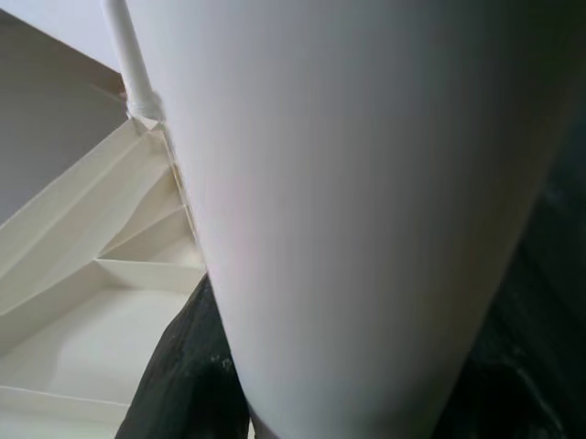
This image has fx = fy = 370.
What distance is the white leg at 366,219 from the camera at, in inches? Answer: 2.3 inches
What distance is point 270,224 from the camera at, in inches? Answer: 2.4 inches
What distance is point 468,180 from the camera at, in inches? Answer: 2.1 inches
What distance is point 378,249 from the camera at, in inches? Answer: 2.5 inches
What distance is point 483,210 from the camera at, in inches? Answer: 2.4 inches
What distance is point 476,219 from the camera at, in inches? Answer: 2.4 inches
